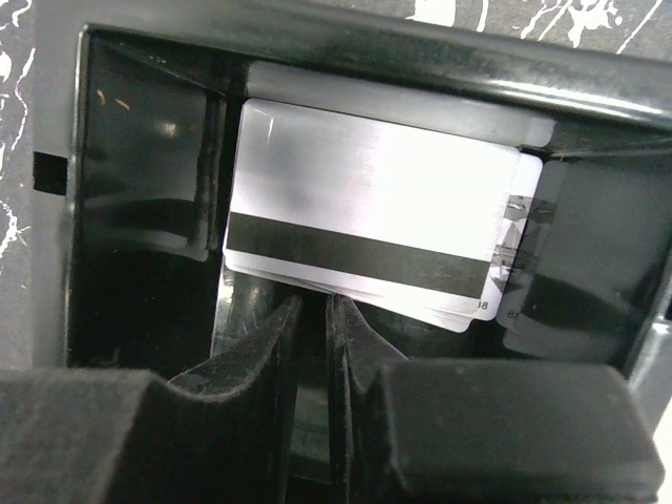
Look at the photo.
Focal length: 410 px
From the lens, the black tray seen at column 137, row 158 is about nine centimetres away.
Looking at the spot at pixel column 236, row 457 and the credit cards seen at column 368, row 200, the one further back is the credit cards seen at column 368, row 200.
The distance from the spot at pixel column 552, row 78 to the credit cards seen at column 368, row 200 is seven centimetres.
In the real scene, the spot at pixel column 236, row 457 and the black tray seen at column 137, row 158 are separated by seven centimetres, point to point.
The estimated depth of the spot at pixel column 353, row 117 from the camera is thirteen centimetres.
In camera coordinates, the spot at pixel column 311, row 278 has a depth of fourteen centimetres.
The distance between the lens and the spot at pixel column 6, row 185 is sixteen centimetres.
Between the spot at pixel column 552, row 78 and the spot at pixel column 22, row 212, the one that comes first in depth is the spot at pixel column 552, row 78.
